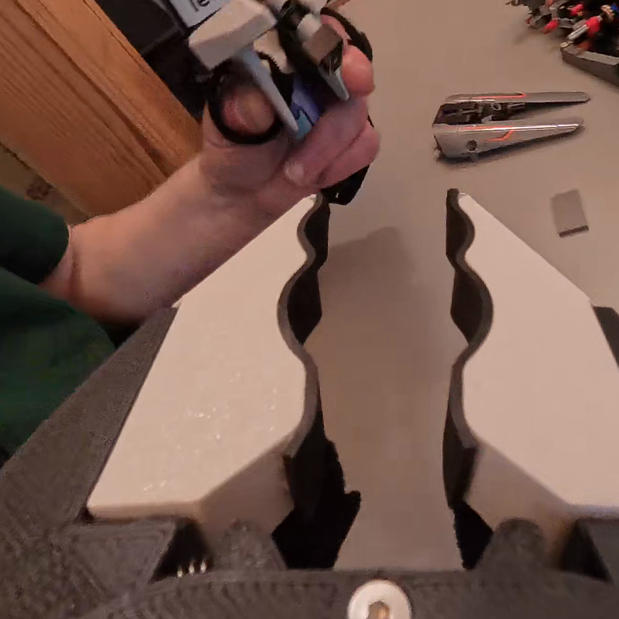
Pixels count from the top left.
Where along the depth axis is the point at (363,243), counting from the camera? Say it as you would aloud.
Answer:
thirty-eight centimetres
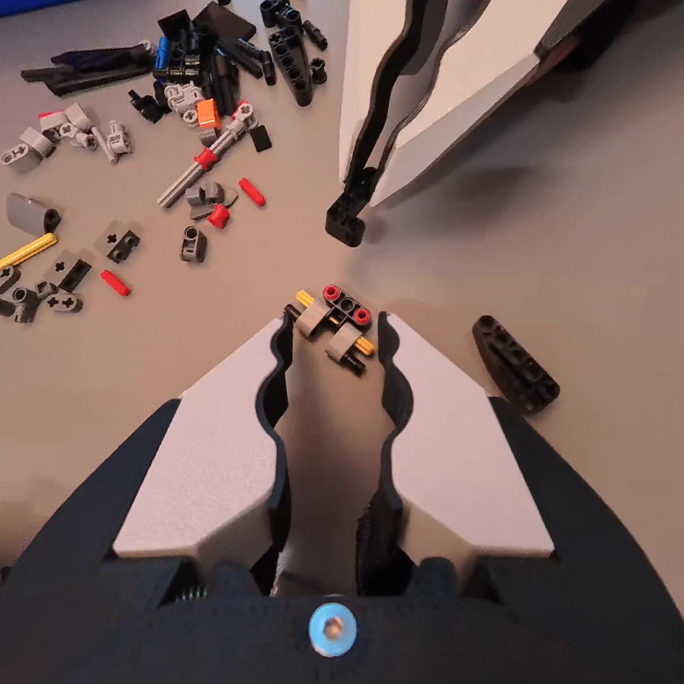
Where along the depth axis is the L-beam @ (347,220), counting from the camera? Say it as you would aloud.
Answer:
fourteen centimetres
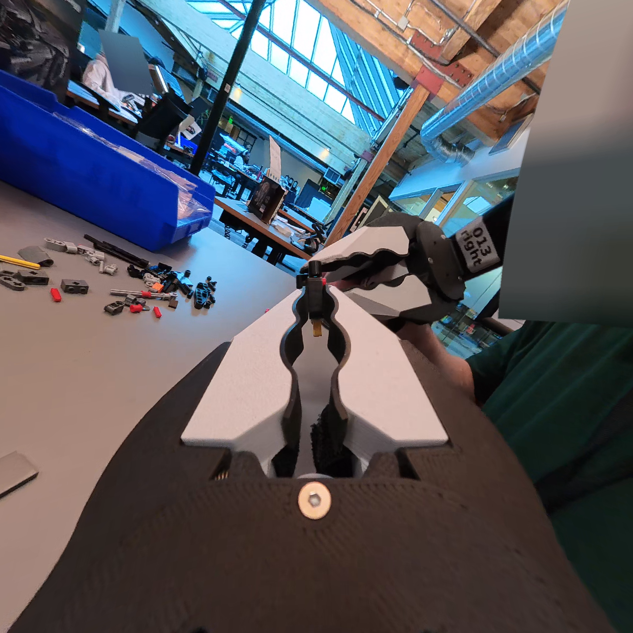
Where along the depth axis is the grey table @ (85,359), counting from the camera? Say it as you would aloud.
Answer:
nineteen centimetres
